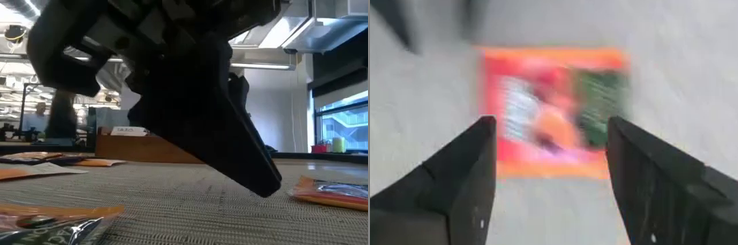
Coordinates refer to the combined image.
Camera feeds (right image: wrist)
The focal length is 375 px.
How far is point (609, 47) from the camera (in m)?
0.207
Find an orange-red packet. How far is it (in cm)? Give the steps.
Position in the image: (555, 110)
Edge pixels: (485, 113), (622, 113)
Apparent size = 622 - 485 = 137 px
True size ≈ 7.2 cm
Depth = focal length × true size / apparent size = 375 × 7.2 / 137 = 19.7 cm
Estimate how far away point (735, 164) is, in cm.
19.9
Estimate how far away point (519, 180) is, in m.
0.191
